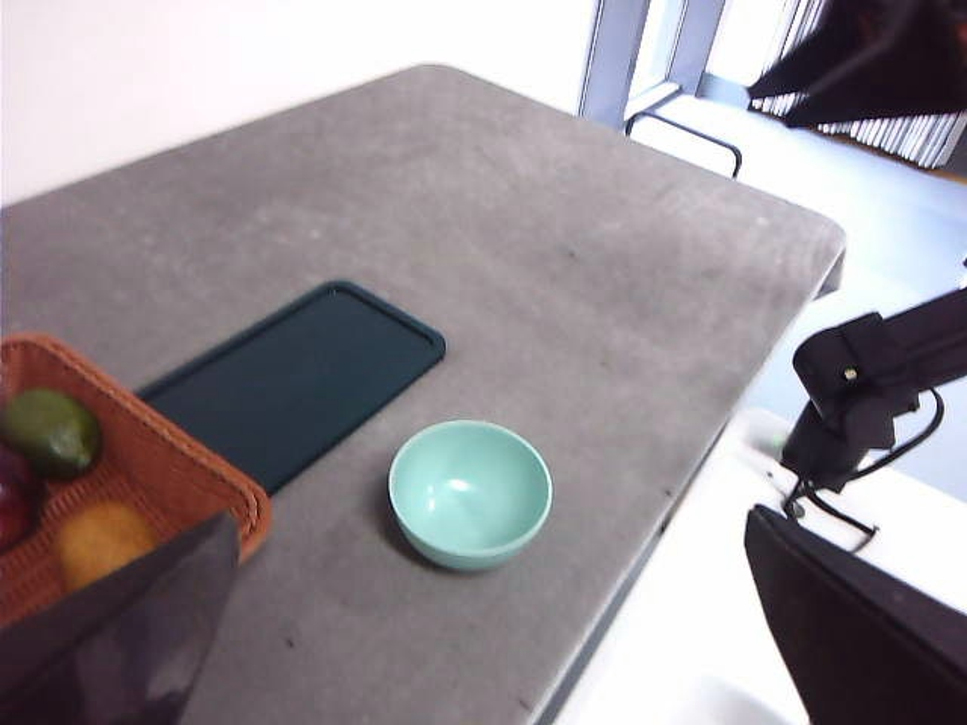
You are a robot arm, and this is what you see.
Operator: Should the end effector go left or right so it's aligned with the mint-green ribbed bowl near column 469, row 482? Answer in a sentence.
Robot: To bring the tool in line with the mint-green ribbed bowl, nudge it left.
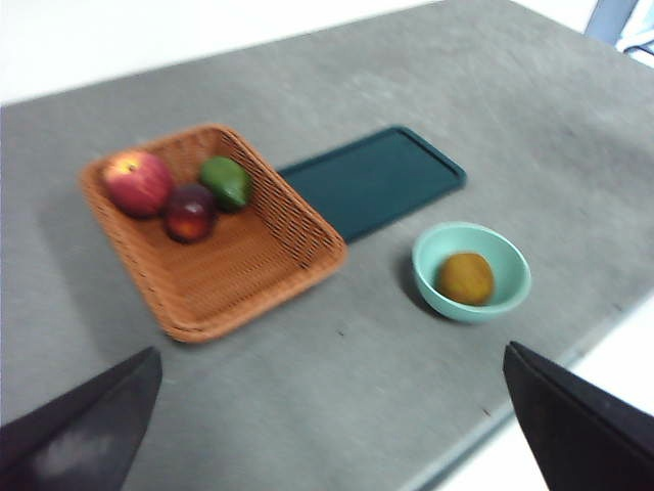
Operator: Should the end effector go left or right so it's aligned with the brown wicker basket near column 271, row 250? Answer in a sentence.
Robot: To bring the tool in line with the brown wicker basket, nudge it left.
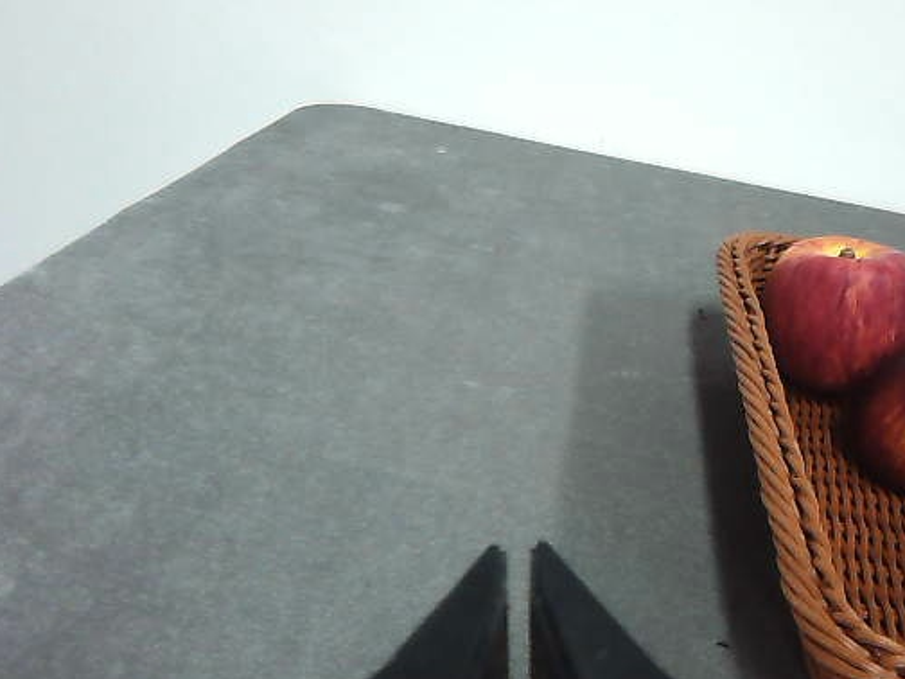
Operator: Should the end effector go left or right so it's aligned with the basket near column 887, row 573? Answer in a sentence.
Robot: To bring the tool in line with the basket, nudge it right.
